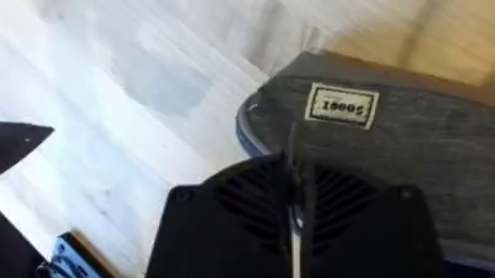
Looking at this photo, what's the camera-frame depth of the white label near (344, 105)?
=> The z-distance from the camera to the white label near (344, 105) is 9.0 inches.
